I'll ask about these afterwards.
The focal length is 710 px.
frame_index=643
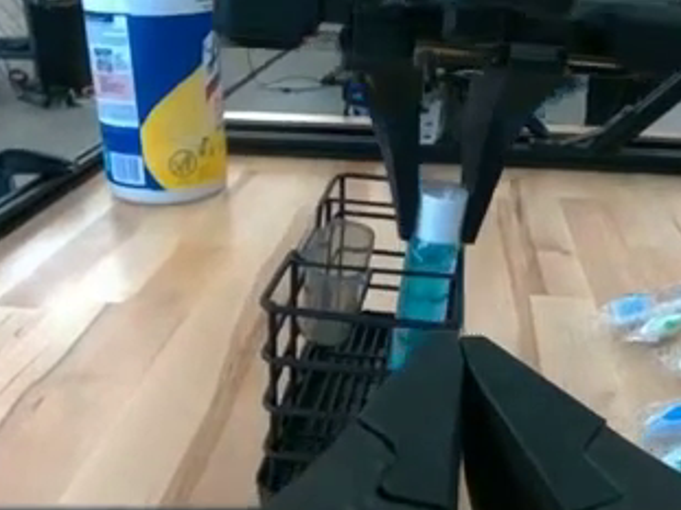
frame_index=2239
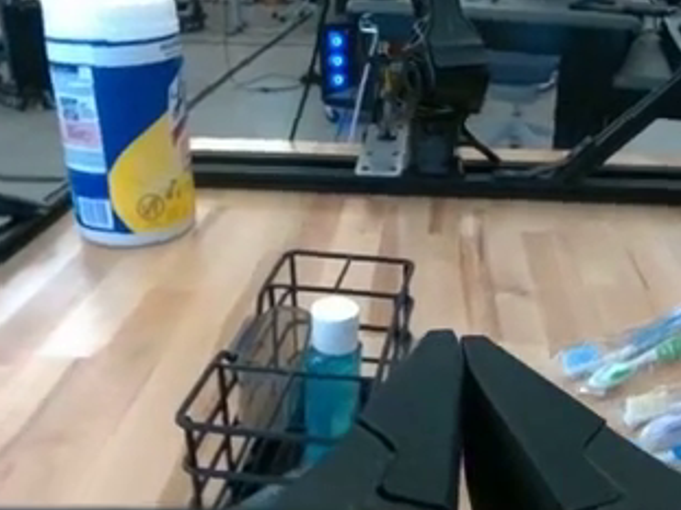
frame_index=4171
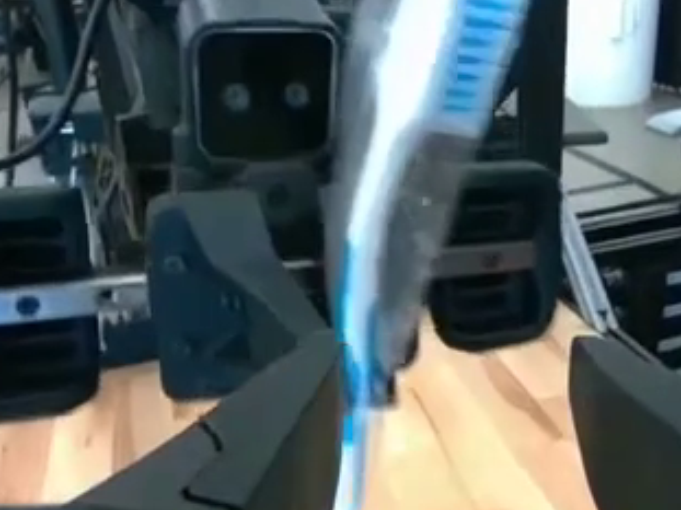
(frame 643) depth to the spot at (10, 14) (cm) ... 410.2
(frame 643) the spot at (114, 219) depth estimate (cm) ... 61.3
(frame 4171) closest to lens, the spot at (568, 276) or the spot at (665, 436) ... spot at (665, 436)
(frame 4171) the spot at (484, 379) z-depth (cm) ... 59.1
